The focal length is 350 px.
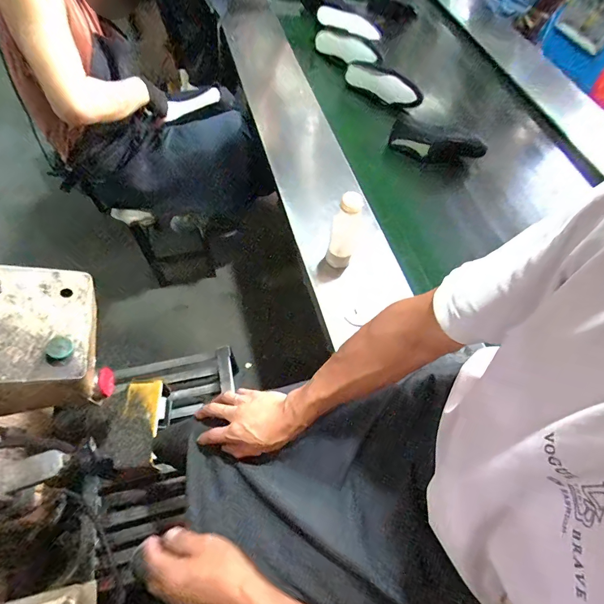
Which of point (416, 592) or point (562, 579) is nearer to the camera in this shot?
point (562, 579)

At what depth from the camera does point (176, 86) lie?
1.631 meters

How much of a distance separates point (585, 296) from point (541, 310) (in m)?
0.036

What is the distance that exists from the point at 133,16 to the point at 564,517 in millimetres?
2048

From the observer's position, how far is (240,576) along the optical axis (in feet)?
1.342

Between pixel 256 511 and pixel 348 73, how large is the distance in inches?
53.23

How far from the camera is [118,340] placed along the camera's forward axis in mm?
1482

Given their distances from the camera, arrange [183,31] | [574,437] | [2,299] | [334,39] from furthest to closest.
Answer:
[183,31] > [334,39] > [2,299] > [574,437]

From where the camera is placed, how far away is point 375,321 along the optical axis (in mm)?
430

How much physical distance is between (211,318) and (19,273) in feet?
3.162

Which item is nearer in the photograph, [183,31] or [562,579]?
[562,579]

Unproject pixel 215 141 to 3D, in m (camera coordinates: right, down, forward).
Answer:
(-0.267, -0.495, 1.069)

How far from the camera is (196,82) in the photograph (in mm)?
1540

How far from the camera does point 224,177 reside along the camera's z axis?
115.2cm

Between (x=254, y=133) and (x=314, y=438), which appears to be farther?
(x=254, y=133)

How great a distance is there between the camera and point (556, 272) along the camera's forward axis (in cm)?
25.6

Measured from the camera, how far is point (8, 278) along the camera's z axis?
0.632m

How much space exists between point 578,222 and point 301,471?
1.523 feet

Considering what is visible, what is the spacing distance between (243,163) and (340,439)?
0.921 meters

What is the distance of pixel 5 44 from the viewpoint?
0.757 meters

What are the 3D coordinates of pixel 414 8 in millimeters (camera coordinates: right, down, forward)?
(494, -1294, 1527)

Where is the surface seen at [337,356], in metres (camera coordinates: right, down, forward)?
(0.047, 0.073, 0.465)

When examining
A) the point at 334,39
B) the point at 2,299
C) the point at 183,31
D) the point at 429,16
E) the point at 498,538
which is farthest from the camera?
the point at 429,16
